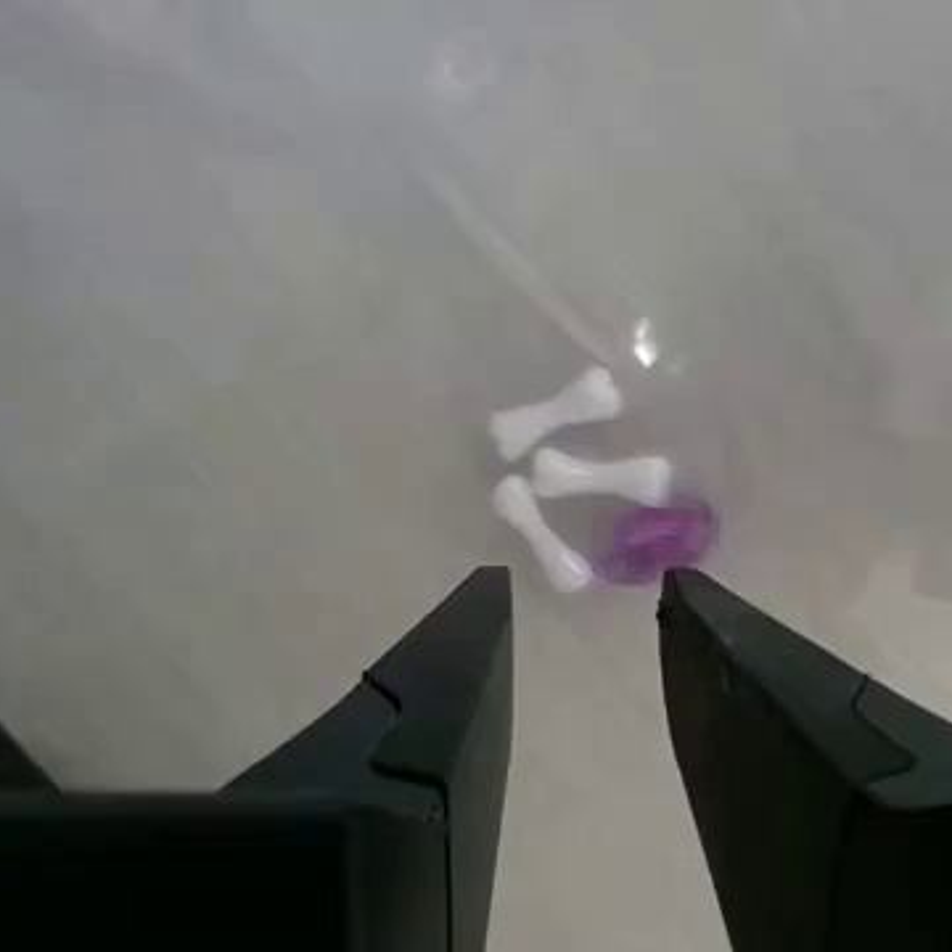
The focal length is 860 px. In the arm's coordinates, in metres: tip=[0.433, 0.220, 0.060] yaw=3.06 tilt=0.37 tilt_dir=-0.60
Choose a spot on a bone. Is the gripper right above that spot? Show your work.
Bone: at (591, 400)
Spot straight below the gripper: (672, 520)
Gap right in the image ~ -0.016 m
Gap up in the image ~ 0.022 m
Image right, in the arm's axes = (cos(yaw), sin(yaw)) = (cos(3.06), sin(3.06)) = (-0.997, 0.082)
Image up, in the arm's axes = (-sin(yaw), cos(yaw)) = (-0.082, -0.997)
Move = gap right * image right + gap up * image up = -0.016 * (-0.997, 0.082) + 0.022 * (-0.082, -0.997) = (0.014, -0.023) m
Goal = tip + move = (0.433, 0.220) + (0.014, -0.023) = (0.447, 0.197) m
Length of the move = sqrt(0.014**2 + (-0.023)**2) = 0.027 m
Lined up (within 0.02 m)? 0.027 >= 0.02, so no
